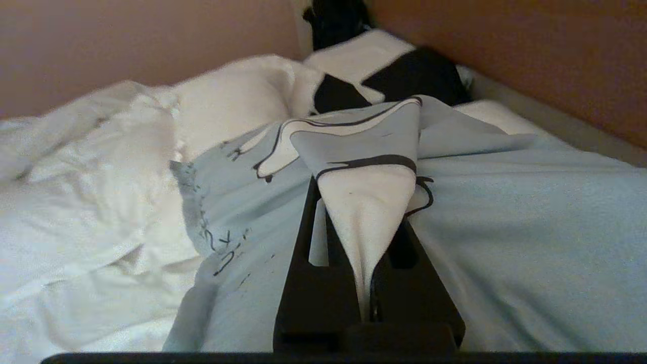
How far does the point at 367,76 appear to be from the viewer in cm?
110.7

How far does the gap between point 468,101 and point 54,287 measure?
1.200 metres

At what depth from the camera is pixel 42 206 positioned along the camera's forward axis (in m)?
0.864

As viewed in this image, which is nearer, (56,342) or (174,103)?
(56,342)

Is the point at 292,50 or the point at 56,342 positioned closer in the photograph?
the point at 56,342

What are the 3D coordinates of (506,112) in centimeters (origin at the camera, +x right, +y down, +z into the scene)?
(42.4, -16.8, 74.6)

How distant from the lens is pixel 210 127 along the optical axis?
2.929 ft

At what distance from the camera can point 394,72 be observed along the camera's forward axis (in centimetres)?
105.3

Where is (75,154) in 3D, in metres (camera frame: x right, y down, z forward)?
(-0.863, -0.106, 1.130)

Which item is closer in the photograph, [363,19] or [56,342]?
[56,342]

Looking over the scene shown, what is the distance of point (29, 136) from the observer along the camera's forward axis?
1144 millimetres

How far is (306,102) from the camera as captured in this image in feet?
3.655

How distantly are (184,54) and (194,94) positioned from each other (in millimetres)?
1076

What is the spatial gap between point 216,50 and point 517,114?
5.731ft

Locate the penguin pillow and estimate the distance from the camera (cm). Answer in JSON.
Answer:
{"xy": [426, 78], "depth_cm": 97.6}

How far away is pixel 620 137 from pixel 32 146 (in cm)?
164.1

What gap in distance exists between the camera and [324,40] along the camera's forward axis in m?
1.642

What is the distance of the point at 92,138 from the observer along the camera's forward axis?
3.901 ft
